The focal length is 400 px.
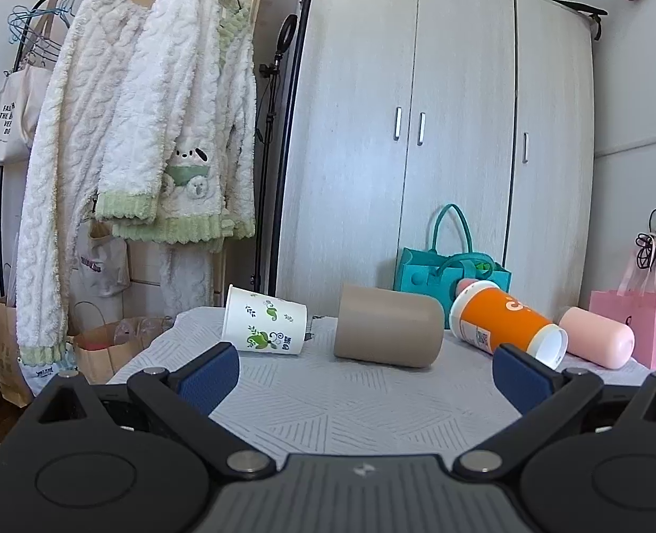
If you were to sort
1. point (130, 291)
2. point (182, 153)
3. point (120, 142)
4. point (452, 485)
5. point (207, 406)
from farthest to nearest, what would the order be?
point (130, 291) > point (182, 153) > point (120, 142) > point (207, 406) > point (452, 485)

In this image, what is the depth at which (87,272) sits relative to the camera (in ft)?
3.809

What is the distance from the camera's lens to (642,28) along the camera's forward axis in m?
0.791

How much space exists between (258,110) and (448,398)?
125.9 cm

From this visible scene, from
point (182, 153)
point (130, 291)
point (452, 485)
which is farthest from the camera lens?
point (130, 291)

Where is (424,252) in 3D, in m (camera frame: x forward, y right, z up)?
(1.127, 0.279, 0.041)

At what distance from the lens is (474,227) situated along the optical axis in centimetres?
113.0

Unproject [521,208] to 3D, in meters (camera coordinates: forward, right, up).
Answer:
(1.132, 0.604, 0.182)

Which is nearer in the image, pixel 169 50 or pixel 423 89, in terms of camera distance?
pixel 169 50

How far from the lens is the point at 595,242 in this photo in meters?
1.144

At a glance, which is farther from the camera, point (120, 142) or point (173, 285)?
point (173, 285)

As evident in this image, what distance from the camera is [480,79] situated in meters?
1.067

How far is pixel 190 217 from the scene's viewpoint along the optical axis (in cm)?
77.0

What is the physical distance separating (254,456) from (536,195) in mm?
1288

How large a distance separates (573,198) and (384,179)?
67.1 cm

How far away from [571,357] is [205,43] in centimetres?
87.2

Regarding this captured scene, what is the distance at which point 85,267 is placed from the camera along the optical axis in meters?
1.151

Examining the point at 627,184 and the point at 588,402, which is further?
the point at 627,184

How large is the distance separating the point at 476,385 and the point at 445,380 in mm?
31

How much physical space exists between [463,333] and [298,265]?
0.707 meters

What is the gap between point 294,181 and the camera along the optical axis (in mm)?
1084

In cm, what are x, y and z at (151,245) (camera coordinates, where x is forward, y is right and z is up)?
(120.4, -57.8, 6.5)

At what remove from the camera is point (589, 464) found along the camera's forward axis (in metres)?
0.050
